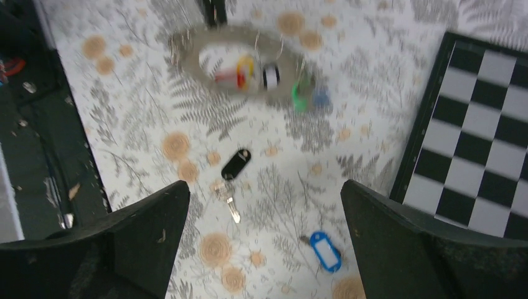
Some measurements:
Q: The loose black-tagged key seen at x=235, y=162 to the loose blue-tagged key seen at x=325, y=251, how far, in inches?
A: Just about 6.1 in.
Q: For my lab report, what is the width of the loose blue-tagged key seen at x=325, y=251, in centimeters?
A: I'd put it at 2.4 cm.
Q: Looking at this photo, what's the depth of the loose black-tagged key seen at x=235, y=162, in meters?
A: Approximately 0.352 m.
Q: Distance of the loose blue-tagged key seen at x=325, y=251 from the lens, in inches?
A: Depth: 12.5 in.
